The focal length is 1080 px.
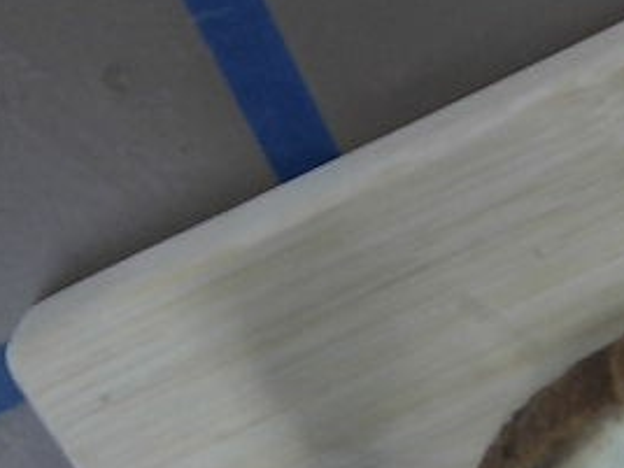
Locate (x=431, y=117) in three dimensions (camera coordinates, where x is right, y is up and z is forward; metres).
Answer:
(0.017, 0.017, 0.156)

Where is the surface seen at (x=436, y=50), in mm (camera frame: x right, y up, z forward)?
(18, 26, 157)

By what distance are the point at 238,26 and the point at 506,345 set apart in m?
0.06

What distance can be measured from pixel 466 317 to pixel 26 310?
64 mm

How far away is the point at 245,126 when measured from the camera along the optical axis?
16.0 cm

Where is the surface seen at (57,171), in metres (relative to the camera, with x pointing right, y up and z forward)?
(-0.036, 0.009, 0.162)

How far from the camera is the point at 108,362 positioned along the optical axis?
15.6 cm

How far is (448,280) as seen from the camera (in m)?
0.15

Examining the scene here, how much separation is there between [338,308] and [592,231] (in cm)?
3.7

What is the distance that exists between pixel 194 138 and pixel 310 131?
17 millimetres

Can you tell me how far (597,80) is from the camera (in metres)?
0.14

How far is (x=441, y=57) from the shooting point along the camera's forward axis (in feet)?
0.52

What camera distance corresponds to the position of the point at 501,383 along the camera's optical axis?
15.7 cm

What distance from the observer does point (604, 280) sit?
0.15 metres

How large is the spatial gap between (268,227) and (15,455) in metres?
0.06

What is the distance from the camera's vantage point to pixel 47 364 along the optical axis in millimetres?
157

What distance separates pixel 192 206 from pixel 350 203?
0.03 m

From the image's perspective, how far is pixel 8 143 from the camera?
0.527 feet
